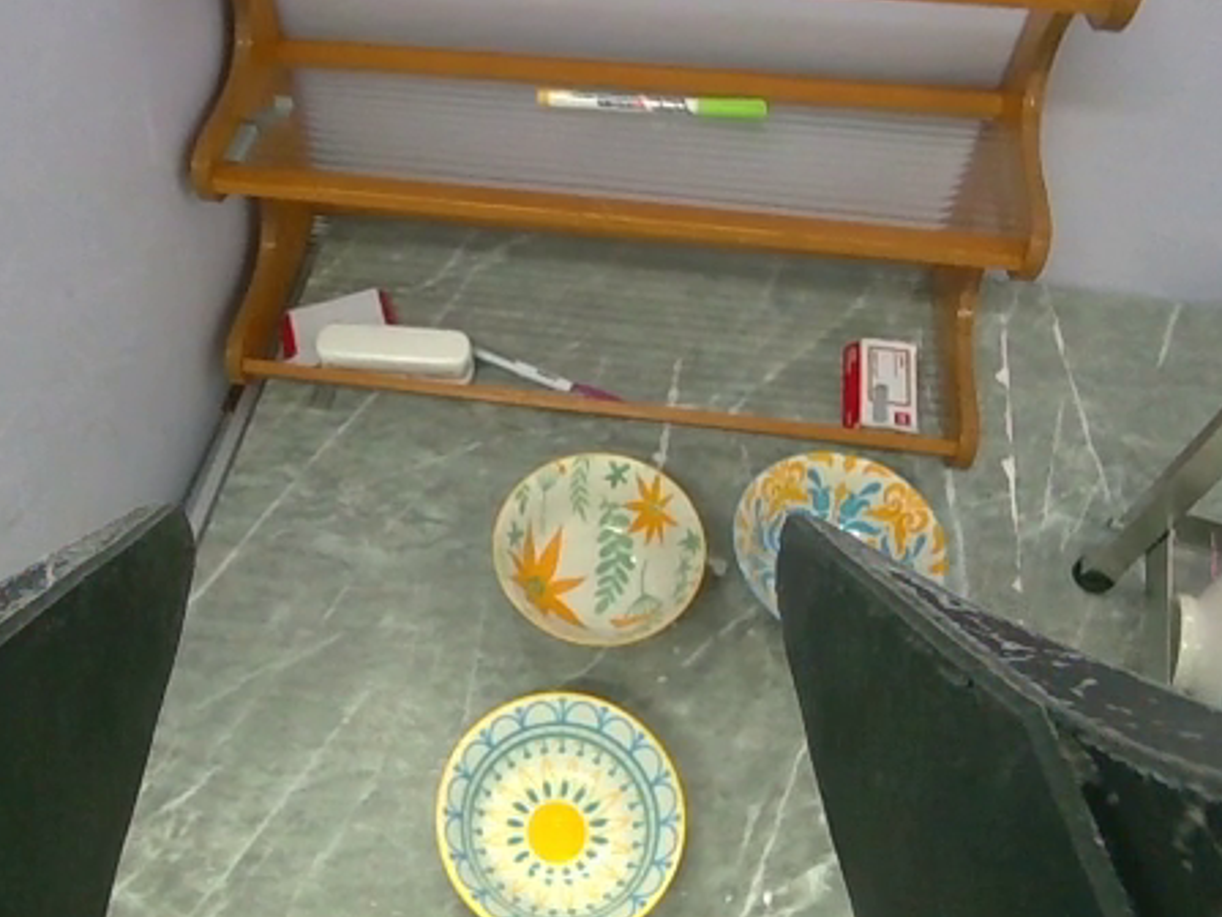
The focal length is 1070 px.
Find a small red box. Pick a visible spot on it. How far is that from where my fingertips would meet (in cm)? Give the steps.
Where the fingertips would meet: pixel (496, 532), depth: about 14.9 cm
Small red box: pixel (876, 364), depth: about 70.8 cm
Ahead = object depth - fingertip depth = 70.8 - 14.9 = 55.9 cm
Right of the fingertips: about 25.7 cm
Down from the fingertips: about -4.1 cm
Distance = sqrt(ahead^2 + right^2 + down^2) = sqrt(55.9^2 + 25.7^2 + (-4.1)^2) = 61.7 cm
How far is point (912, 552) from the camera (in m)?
0.623
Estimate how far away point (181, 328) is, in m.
0.681
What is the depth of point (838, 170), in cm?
71.9
